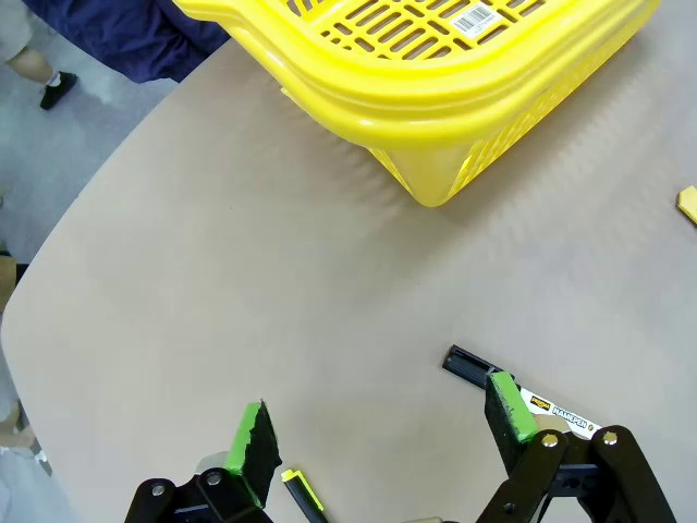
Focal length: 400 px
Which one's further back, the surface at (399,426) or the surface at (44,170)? The surface at (44,170)
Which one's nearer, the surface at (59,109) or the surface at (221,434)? The surface at (221,434)
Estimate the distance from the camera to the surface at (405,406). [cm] Roughly 23.4 cm
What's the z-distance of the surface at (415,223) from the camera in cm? Roughly 25.0 cm
